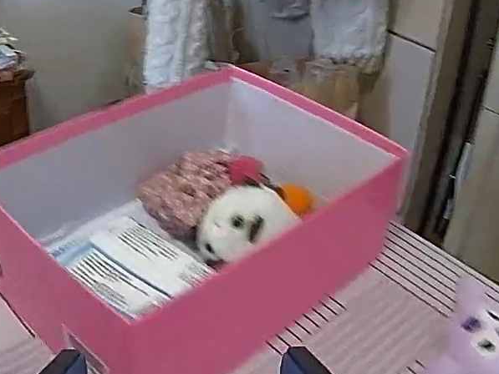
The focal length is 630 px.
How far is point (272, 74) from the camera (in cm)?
136.3
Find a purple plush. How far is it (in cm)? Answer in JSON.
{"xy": [491, 351], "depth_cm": 40.6}
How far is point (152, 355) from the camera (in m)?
0.35
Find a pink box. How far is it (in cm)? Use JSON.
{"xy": [78, 170], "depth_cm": 52.0}
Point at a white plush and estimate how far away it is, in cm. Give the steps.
Location: (241, 219)
Endpoints: (198, 246), (280, 196)
Span in the image = sqrt((280 - 198)^2 + (246 - 196)^2) = 96 px
Real span: about 7.5 cm
Distance = focal length * real span / span in the image = 630 * 7.5 / 96 = 49.2 cm
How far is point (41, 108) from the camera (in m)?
1.71
